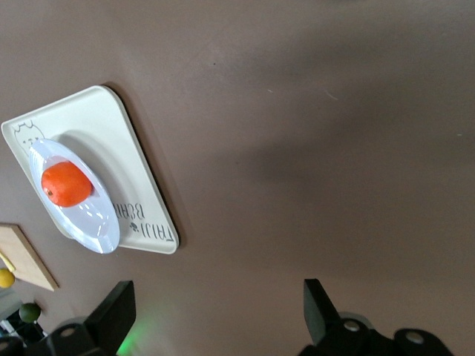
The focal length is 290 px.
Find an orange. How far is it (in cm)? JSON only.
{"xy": [65, 185], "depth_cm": 45.0}
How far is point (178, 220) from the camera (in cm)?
42.8
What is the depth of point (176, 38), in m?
0.292
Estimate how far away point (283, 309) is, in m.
0.398
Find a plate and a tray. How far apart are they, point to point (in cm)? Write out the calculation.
Plate: at (96, 222), depth ~ 56.0 cm
Tray: at (127, 163), depth ~ 42.2 cm
Offset across the image ~ 15.8 cm
Depth offset = 56.0 - 42.2 = 13.8 cm
Total distance = sqrt(offset across the image**2 + depth offset**2) = sqrt(15.8**2 + 13.8**2) = 21.0 cm
